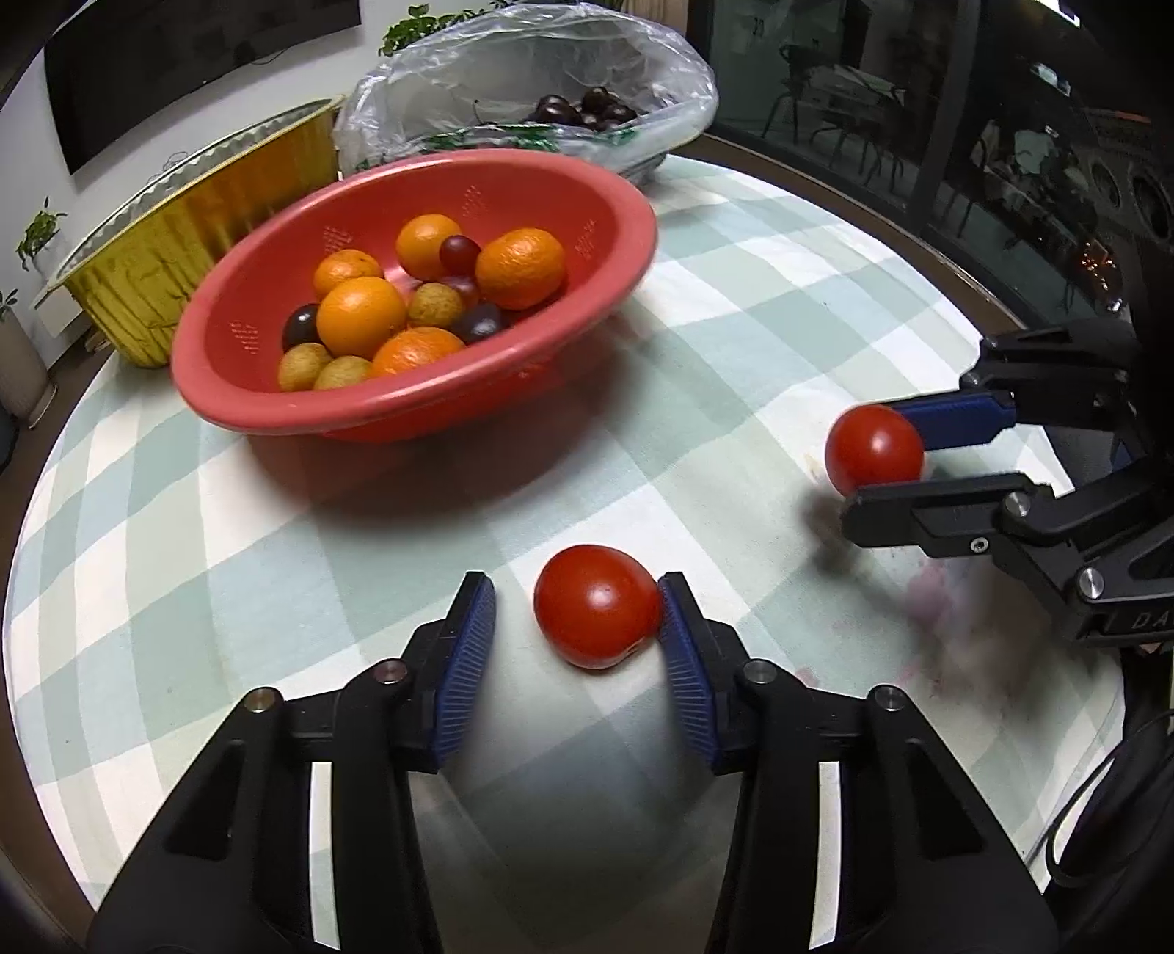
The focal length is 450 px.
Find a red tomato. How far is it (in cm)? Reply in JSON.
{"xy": [596, 604], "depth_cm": 10.1}
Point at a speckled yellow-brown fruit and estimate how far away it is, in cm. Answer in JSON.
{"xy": [303, 362], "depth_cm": 15.1}
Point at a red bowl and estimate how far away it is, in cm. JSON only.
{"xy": [226, 352], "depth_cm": 13.2}
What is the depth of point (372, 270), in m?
0.19
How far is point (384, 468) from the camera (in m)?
0.15
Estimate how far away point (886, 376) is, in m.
0.18
